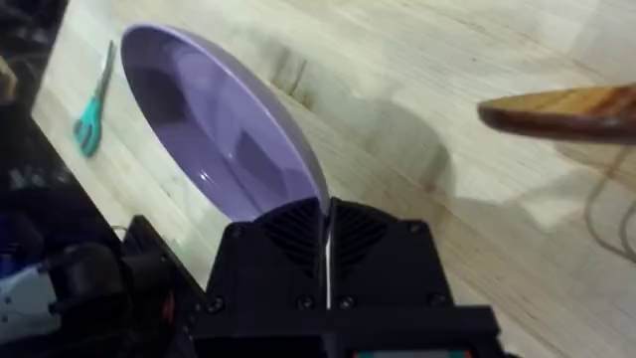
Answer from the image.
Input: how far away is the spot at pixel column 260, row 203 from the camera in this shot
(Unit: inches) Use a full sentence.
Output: The spot at pixel column 260, row 203 lies at roughly 9.8 inches from the camera.
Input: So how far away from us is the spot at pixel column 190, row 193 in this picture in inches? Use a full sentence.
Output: In camera coordinates, the spot at pixel column 190, row 193 has a depth of 20.5 inches.
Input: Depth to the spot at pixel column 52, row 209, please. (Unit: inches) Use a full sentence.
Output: The spot at pixel column 52, row 209 appears at a camera distance of 53.5 inches.
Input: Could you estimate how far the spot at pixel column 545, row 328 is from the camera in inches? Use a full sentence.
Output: Looking through the camera, the spot at pixel column 545, row 328 is about 11.7 inches away.
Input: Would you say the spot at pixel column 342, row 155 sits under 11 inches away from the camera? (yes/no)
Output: No
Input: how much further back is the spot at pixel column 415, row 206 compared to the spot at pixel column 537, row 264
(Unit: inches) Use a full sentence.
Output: The distance from the camera to the spot at pixel column 415, row 206 minus the distance to the spot at pixel column 537, row 264 comes out to 2.1 inches.
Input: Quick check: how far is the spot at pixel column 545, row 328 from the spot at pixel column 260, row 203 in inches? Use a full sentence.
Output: The direct distance between the spot at pixel column 545, row 328 and the spot at pixel column 260, row 203 works out to 9.9 inches.
